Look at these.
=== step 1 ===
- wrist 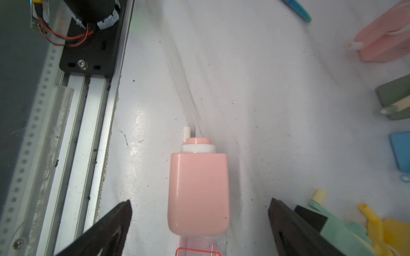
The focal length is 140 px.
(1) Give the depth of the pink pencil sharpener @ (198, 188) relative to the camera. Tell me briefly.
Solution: The depth of the pink pencil sharpener @ (198, 188) is 4.8 inches.
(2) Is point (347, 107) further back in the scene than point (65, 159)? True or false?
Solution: true
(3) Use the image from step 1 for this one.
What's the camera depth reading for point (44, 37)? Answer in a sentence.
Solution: Relative to the camera, point (44, 37) sits at a depth of 8.4 inches.
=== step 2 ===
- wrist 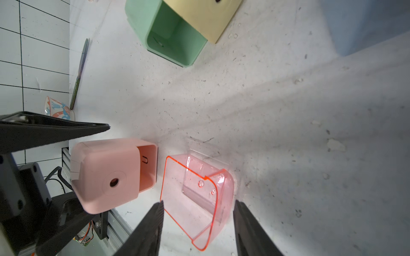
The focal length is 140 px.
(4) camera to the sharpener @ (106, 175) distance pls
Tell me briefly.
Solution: From the lens, the sharpener @ (106, 175) is about 5.3 inches away.
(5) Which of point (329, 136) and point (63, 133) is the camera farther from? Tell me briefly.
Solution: For point (329, 136) versus point (63, 133), the deeper object is point (63, 133).
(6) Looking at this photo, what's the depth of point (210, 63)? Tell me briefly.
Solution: Point (210, 63) sits 5.3 inches from the camera.
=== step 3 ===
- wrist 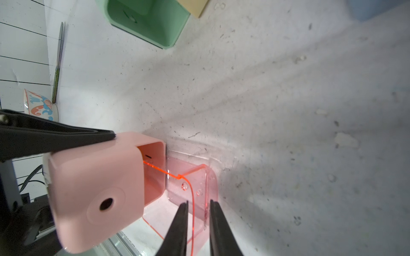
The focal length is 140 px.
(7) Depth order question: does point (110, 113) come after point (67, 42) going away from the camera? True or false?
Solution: false
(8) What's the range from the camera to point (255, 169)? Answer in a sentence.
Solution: From the viewpoint of this photo, point (255, 169) is 3.7 inches away.
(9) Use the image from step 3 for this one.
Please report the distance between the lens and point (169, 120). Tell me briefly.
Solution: Looking through the camera, point (169, 120) is about 5.3 inches away.
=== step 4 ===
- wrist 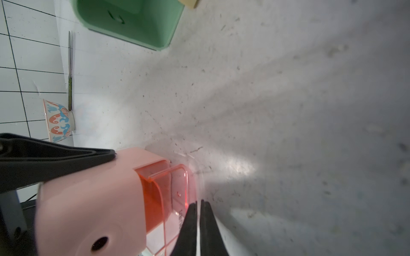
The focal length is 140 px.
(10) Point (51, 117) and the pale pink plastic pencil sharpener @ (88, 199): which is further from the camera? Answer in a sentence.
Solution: Seen from the camera, of point (51, 117) and the pale pink plastic pencil sharpener @ (88, 199) the further one is point (51, 117).
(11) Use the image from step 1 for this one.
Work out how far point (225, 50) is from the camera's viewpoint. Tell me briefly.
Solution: Point (225, 50) has a depth from the camera of 9.3 inches.
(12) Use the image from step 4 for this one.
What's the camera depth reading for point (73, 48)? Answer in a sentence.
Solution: From the look of it, point (73, 48) is 12.1 inches from the camera.
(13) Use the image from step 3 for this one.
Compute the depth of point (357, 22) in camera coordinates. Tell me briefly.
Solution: Point (357, 22) appears at a camera distance of 2.4 inches.
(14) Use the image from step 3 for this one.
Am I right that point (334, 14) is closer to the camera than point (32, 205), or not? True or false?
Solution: true
